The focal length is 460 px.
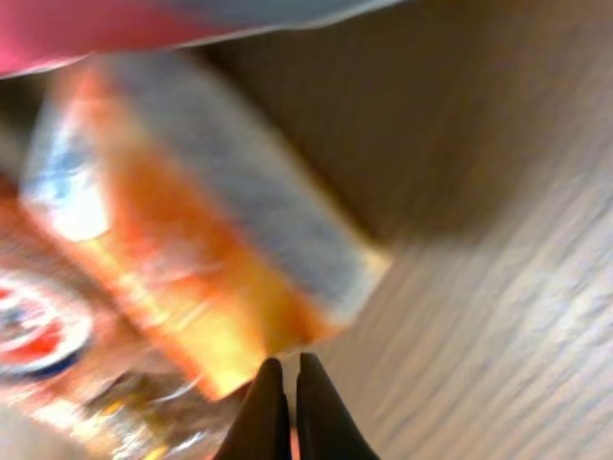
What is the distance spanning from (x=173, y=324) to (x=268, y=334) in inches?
0.88

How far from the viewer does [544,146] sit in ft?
0.285

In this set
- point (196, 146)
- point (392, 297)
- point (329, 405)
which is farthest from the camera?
point (392, 297)

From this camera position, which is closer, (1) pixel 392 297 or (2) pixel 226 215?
(2) pixel 226 215

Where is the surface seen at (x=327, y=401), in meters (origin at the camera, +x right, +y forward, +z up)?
(0.003, 0.073, -0.027)

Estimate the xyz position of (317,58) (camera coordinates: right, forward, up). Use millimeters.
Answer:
(2, 95, 35)

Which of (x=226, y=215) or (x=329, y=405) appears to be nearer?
(x=329, y=405)

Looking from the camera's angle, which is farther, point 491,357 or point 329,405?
point 491,357

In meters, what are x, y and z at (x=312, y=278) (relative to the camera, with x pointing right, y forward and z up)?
(0.001, 0.099, -0.010)

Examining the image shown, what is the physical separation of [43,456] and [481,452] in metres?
0.266

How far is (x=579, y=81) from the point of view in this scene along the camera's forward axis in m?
0.080

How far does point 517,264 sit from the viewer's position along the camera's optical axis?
0.099 meters

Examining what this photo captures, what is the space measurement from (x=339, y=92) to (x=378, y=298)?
5.2 centimetres

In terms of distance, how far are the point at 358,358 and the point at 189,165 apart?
0.235 feet

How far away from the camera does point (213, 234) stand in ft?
0.312

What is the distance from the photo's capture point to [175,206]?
0.094 metres

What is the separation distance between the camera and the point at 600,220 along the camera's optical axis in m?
0.089

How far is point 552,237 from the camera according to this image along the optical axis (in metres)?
0.094

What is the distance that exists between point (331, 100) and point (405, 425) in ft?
0.306

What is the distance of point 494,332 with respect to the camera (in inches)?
4.28

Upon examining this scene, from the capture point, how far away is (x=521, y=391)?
0.113 metres

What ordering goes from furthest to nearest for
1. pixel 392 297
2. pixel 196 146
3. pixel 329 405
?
pixel 392 297 > pixel 196 146 > pixel 329 405

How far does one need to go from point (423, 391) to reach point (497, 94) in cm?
7.9
